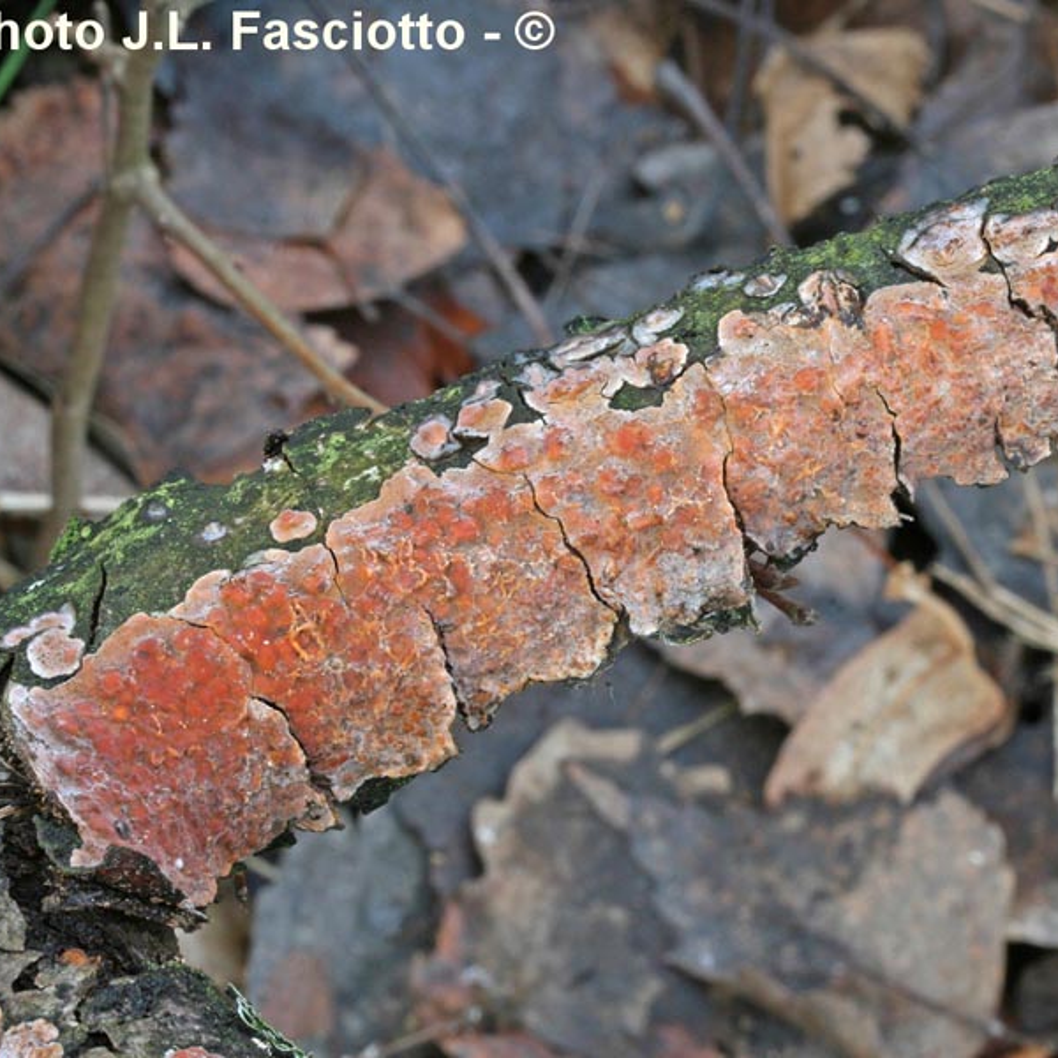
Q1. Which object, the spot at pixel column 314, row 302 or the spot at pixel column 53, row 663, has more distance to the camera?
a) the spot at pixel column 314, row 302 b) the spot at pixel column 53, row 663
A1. a) the spot at pixel column 314, row 302

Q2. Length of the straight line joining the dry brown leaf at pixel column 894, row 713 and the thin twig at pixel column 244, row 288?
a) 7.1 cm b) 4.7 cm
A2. a) 7.1 cm

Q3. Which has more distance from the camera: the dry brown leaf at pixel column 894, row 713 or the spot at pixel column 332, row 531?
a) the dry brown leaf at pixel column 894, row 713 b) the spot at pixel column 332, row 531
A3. a) the dry brown leaf at pixel column 894, row 713

